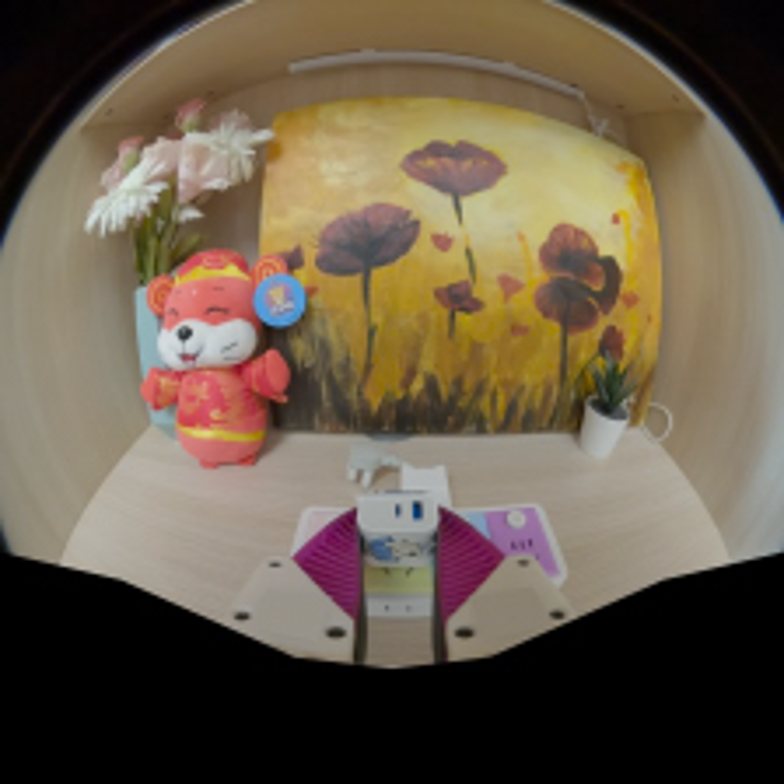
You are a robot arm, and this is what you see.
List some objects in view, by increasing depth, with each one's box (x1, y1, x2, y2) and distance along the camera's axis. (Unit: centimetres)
1. red plush tiger toy: [140, 248, 290, 469]; 23.3 cm
2. blue flower vase: [136, 287, 175, 438]; 25.3 cm
3. yellow poppy painting: [259, 98, 662, 434]; 27.9 cm
4. small potted plant: [581, 326, 637, 458]; 28.3 cm

